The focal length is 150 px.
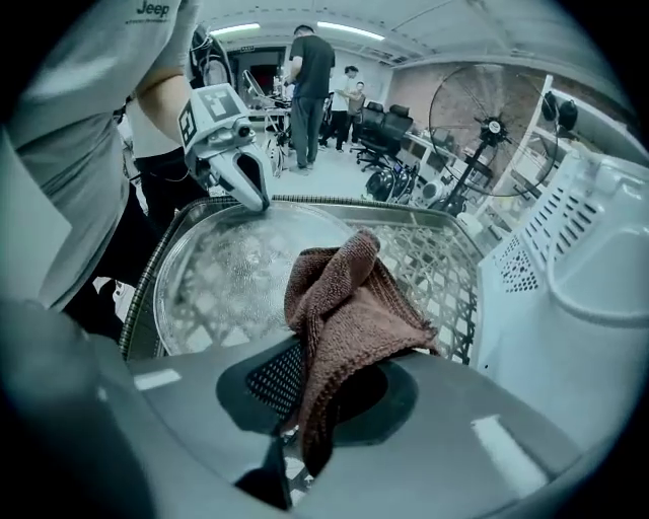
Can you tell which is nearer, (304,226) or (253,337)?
(253,337)

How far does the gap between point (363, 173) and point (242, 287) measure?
2435mm

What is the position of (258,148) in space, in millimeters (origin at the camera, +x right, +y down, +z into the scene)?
(-112, -179, 211)

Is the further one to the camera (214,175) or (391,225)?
(391,225)

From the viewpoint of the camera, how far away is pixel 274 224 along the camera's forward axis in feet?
0.75

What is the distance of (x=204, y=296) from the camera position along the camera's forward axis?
14.9 cm

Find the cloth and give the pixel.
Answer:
[341, 304]

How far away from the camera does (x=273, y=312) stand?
15.4 cm

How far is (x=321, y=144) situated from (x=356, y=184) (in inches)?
69.81

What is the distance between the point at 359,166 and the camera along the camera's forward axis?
7.491ft

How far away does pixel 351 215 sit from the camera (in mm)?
271

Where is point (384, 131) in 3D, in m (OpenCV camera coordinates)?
(0.981, -2.052, 1.998)

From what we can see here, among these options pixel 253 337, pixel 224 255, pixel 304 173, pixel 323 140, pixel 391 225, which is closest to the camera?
pixel 253 337

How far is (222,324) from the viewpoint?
136 millimetres

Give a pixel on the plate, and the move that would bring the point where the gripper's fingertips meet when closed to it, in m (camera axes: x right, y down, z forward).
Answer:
(222, 273), offset (-0.122, -0.031, 0.064)

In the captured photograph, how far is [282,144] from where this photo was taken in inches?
67.37

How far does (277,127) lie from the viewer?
1659mm

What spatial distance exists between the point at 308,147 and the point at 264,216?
6.920ft

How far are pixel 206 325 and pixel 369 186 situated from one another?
5.280 feet
